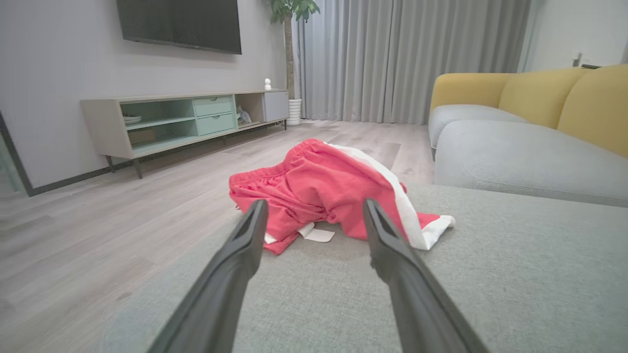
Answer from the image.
[request] the depth at pixel (199,32)? Measure in m. A rough figure will do. Digits only.
[reply] 2.1
[request] Let me know the depth of pixel (282,54). Measure in m. A rough figure will do. Digits only.
[reply] 3.4
[request] For this image, is the camera closer to pixel (379,127) or not, when compared with pixel (221,18)? Yes or no?
[reply] no
[request] Depth of pixel (178,197) from the viewer? Measure in m. A rough figure will do. Digits only.
[reply] 1.3
[request] Depth estimate for pixel (193,194), please. Measure in m. A rough figure will do. Digits only.
[reply] 1.3
[request] Along the viewing direction, how far away is pixel (65,49)? Measure in m. A rough figure will do. Digits only.
[reply] 1.3
